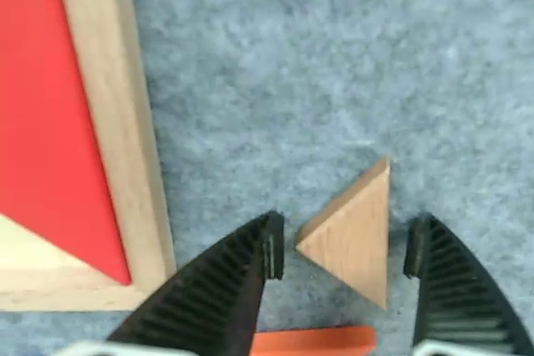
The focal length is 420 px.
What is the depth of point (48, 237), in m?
0.104
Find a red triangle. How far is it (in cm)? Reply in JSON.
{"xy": [53, 181], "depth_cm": 9.7}
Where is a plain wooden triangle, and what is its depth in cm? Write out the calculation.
Position in the image: (344, 238)
Endpoints: (299, 231), (387, 233)
Size in pixels = √((387 - 299)² + (233 - 231)²) = 88 px
Physical size ≈ 2.4 cm
Distance from the camera = focal length × physical size / size in pixels = 420 × 2.4 / 88 = 11.5 cm
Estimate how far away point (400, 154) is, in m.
0.108
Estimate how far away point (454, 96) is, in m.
0.101
